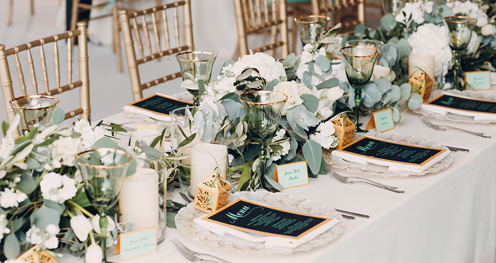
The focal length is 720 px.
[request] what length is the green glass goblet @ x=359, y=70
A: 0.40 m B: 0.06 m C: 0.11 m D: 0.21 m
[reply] D
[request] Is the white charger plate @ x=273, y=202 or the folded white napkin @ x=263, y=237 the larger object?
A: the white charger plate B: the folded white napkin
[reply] A
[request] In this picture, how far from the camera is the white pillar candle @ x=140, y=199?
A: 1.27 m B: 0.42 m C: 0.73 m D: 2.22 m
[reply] A
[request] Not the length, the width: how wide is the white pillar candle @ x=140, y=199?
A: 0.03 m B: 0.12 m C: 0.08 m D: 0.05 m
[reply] C
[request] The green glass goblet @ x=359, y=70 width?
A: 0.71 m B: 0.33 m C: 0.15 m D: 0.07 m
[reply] D
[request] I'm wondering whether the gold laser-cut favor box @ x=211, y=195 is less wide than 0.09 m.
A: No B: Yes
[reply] B
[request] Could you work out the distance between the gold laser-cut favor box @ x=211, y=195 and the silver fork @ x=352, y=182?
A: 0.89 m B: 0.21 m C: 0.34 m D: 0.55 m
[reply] C
